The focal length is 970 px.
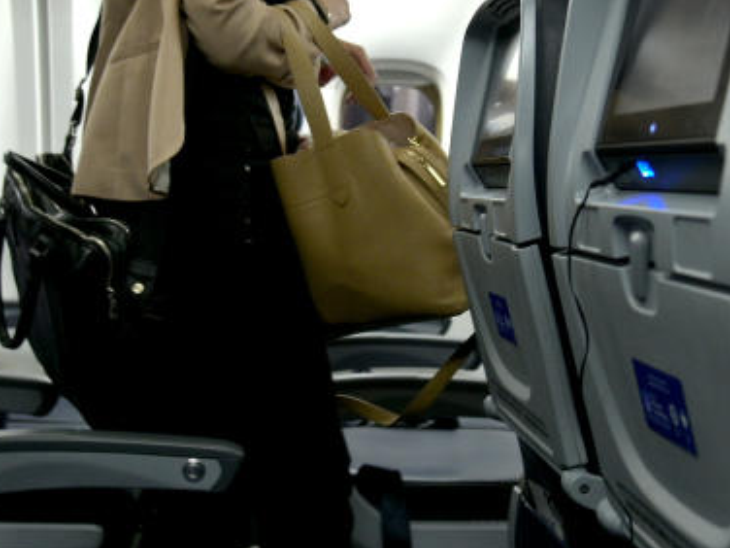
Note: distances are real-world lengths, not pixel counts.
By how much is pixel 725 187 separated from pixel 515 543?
1.14 metres

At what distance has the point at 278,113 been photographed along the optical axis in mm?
1559

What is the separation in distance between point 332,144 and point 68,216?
46 cm

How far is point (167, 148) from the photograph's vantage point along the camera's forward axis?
141 cm

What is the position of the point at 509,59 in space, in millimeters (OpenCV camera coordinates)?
(257, -381, 1690)

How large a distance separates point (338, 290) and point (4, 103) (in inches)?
142

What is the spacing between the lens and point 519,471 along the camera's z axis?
2.39 m

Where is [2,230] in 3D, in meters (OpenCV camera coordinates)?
(-0.68, -0.09, 1.83)

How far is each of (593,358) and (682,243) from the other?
0.33 m

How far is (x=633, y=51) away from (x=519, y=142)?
23 cm

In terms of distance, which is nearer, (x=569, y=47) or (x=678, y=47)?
(x=678, y=47)

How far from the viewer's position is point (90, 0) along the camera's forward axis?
15.0ft

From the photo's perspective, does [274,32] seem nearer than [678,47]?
No

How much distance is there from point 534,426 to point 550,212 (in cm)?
42

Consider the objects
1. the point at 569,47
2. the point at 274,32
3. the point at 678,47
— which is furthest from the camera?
the point at 274,32

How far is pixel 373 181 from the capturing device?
150 centimetres

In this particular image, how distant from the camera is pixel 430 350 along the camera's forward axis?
10.3 ft

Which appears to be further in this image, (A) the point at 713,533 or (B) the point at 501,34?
(B) the point at 501,34

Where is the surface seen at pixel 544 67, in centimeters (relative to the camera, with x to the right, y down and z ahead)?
(24, -28, 130)

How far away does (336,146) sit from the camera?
1473 millimetres

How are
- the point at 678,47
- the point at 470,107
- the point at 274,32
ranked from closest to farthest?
the point at 678,47
the point at 274,32
the point at 470,107

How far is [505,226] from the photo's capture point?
1394mm

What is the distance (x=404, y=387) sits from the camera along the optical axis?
7.69ft
